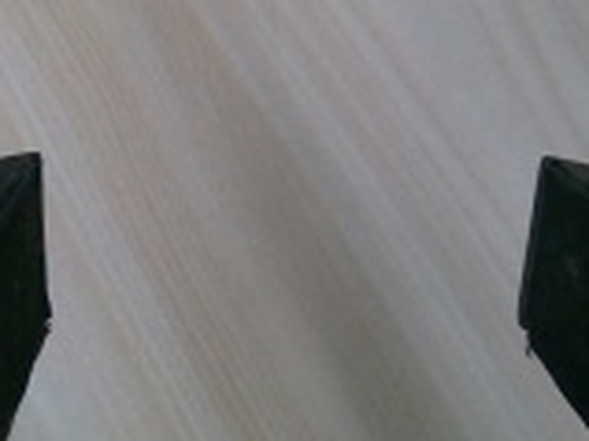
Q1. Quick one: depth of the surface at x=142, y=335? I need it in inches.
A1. 7.7

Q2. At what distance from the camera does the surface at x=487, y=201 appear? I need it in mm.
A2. 205

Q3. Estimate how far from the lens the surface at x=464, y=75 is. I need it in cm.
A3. 20.5

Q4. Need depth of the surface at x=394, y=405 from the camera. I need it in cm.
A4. 20.3

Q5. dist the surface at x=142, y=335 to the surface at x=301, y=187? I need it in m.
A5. 0.053

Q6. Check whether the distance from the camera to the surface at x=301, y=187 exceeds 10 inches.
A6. no

